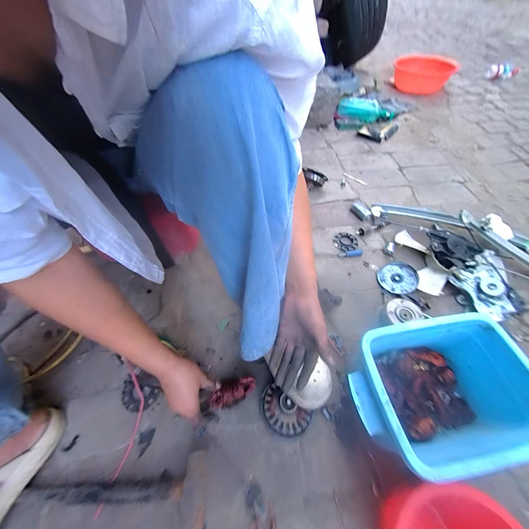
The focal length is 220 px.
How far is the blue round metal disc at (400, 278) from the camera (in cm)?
63.3
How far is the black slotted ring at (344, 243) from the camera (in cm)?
71.7
